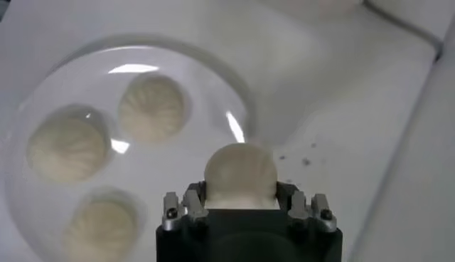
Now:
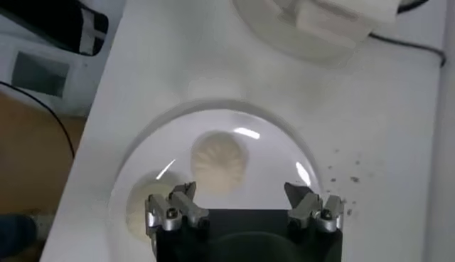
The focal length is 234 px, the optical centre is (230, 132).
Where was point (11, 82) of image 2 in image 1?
out of view
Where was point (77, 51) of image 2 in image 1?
out of view
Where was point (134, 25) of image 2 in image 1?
out of view
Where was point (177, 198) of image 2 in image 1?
on the gripper
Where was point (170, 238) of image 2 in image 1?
on the gripper
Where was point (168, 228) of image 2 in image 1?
on the gripper
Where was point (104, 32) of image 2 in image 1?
out of view
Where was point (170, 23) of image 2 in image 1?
out of view
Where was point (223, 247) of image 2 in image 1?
on the gripper
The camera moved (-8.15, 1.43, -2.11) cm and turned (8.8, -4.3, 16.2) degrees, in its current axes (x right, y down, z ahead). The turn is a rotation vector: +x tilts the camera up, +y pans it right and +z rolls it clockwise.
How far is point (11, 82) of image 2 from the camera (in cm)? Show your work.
In image 1: out of view, so can't triangulate
Depth ≈ 79.6 cm
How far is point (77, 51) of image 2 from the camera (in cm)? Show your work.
In image 1: out of view, so can't triangulate
Depth ≈ 81.6 cm
